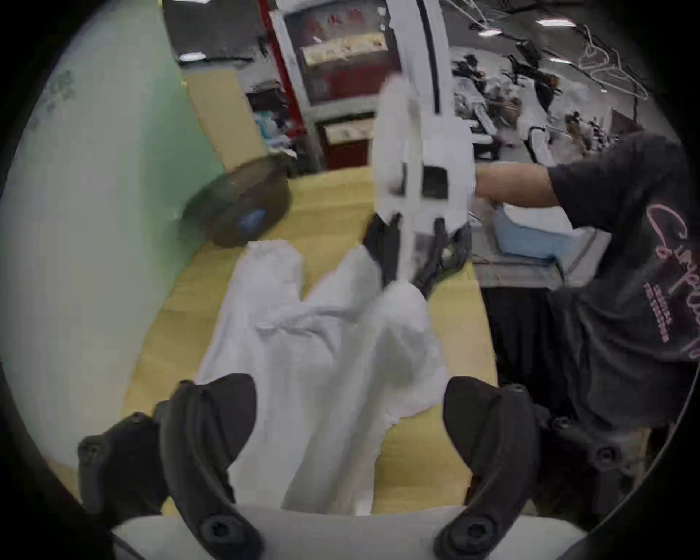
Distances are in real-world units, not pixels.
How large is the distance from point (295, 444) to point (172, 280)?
0.58 meters

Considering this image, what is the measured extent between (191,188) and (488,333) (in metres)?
0.88

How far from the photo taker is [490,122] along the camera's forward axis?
5.879 feet

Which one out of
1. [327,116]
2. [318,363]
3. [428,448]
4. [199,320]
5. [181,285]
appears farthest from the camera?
[327,116]

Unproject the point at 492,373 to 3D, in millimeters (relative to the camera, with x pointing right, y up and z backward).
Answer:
(193, -125, -221)

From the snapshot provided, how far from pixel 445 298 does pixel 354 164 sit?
1237 millimetres

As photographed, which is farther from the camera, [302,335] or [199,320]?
[199,320]

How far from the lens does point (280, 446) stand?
20.2 cm

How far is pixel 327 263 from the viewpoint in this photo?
0.40 m

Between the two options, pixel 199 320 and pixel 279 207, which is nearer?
pixel 199 320

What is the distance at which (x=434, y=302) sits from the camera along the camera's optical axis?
1.002 ft

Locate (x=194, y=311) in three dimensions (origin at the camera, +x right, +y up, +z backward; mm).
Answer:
(-365, -72, -394)

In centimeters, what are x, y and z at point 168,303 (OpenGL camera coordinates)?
(-51.1, -6.3, -43.6)

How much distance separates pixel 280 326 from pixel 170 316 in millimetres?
372

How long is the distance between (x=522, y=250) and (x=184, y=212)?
71.41 inches

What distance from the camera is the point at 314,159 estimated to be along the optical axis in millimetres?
1233

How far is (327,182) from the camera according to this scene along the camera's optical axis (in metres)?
0.64

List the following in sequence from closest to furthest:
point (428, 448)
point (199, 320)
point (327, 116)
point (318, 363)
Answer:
1. point (428, 448)
2. point (318, 363)
3. point (199, 320)
4. point (327, 116)

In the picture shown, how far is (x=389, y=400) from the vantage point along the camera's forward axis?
0.22m

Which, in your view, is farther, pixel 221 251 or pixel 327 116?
pixel 327 116

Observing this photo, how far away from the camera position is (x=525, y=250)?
1093mm

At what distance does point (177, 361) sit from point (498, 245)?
180.1 centimetres

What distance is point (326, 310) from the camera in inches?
12.23
